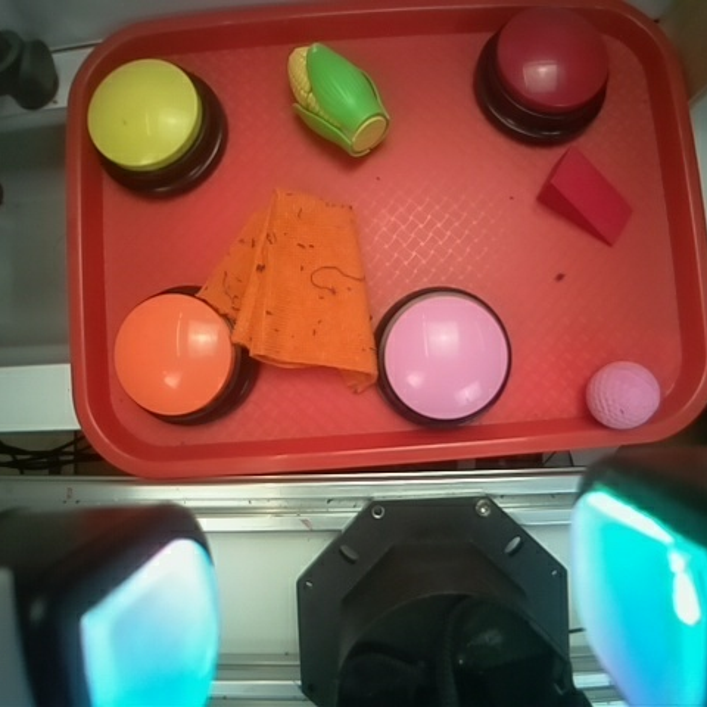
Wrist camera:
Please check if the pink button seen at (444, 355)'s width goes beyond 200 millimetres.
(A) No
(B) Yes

A

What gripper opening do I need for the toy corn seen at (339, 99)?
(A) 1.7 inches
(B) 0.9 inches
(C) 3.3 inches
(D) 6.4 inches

A

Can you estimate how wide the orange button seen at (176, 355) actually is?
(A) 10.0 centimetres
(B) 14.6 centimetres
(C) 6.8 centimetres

C

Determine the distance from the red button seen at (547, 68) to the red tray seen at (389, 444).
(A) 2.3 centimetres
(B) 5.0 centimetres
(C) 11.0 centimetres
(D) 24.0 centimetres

D

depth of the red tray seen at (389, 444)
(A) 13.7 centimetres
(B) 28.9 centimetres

B

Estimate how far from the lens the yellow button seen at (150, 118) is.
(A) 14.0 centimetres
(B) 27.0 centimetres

B

